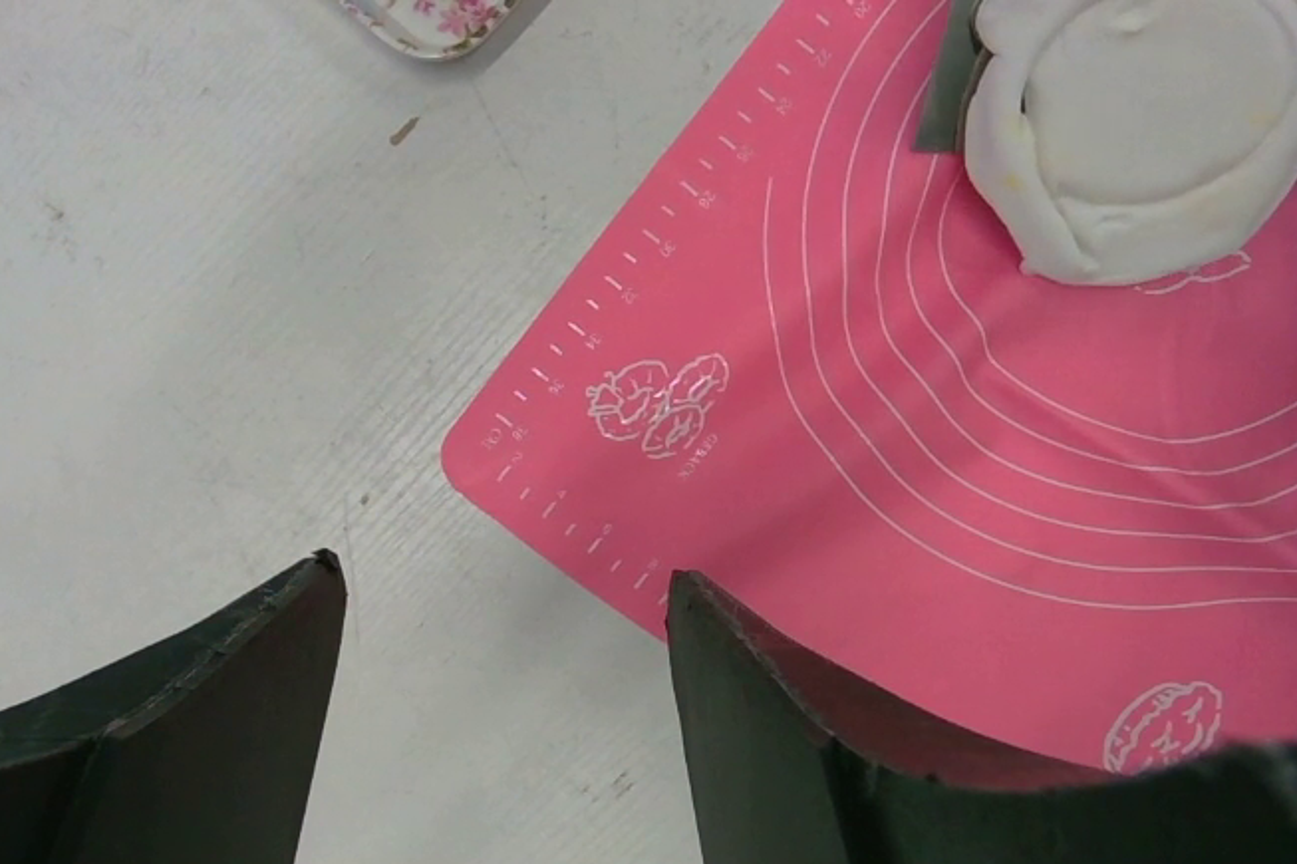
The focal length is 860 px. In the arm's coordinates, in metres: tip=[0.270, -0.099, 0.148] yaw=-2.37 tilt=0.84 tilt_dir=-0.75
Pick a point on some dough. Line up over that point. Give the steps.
Dough: at (1151, 104)
Where the gripper would land: (543, 519)
Offset right in the picture ≈ 0.171 m
Offset up in the picture ≈ 0.120 m
Picture right, in the arm's axes = (cos(yaw), sin(yaw)) = (cos(-2.37), sin(-2.37)) = (-0.717, -0.697)
Picture up, in the arm's axes = (-sin(yaw), cos(yaw)) = (0.697, -0.717)
Move = offset right * picture right + offset up * picture up = 0.171 * (-0.717, -0.697) + 0.120 * (0.697, -0.717) = (-0.039, -0.205) m
Target = tip + move = (0.270, -0.099) + (-0.039, -0.205) = (0.231, -0.304) m
Length of the move = sqrt((-0.039)^2 + (-0.205)^2) = 0.209 m
Lined up before moving (within 0.02 m)? 0.209 >= 0.02, so no
